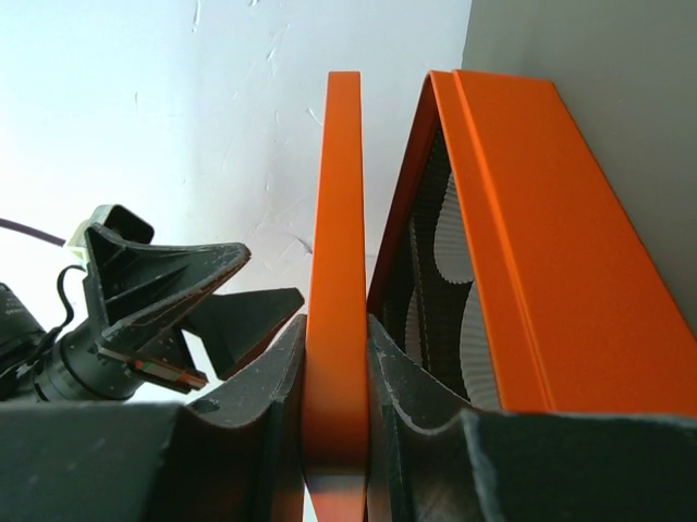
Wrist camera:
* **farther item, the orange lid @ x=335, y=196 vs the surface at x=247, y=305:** the surface at x=247, y=305
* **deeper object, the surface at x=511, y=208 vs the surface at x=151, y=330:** the surface at x=151, y=330
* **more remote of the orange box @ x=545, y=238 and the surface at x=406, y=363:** the orange box @ x=545, y=238
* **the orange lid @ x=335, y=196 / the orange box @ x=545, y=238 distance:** 6.9 cm
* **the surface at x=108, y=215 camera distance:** 30.4 cm
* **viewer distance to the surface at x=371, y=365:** 10.3 cm
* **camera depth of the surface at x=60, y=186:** 45.5 cm
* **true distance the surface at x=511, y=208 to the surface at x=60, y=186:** 48.4 cm
